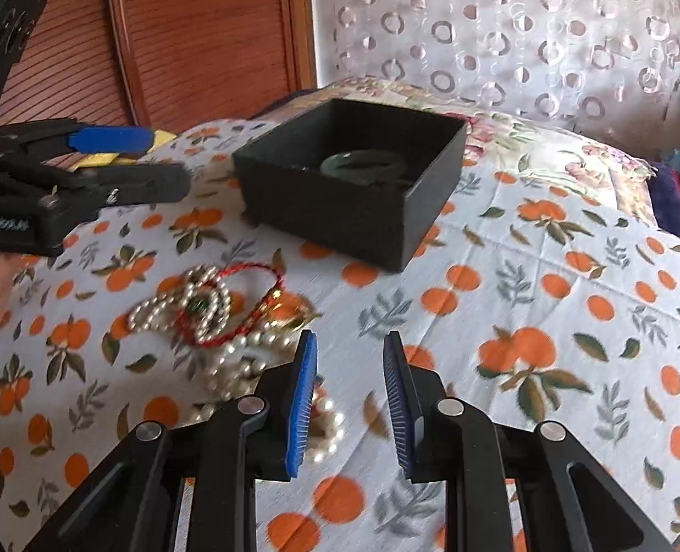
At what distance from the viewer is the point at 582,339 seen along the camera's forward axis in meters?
0.15

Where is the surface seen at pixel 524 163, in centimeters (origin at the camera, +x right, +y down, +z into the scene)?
(52.7, -31.8, 82.9)

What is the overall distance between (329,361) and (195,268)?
11.3cm

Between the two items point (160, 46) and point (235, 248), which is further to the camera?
point (160, 46)

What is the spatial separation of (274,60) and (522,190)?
1.20m

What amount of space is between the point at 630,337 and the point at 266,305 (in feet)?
0.72

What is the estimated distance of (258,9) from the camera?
0.90 metres

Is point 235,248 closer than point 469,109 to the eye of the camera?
Yes

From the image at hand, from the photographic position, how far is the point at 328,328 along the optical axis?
17.8cm

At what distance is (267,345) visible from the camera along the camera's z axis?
6.73 inches

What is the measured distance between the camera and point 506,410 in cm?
13.5

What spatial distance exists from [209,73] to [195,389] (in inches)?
42.05

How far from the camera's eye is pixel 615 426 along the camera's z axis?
11.5 cm

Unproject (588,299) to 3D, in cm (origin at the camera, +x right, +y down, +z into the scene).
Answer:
(15.5, 1.7, 17.0)

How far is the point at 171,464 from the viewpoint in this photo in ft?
0.20

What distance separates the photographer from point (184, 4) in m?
0.67

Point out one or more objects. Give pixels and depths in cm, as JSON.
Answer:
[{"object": "orange-print cloth", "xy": [545, 306], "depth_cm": 17.3}]

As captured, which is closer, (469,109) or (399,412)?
(399,412)
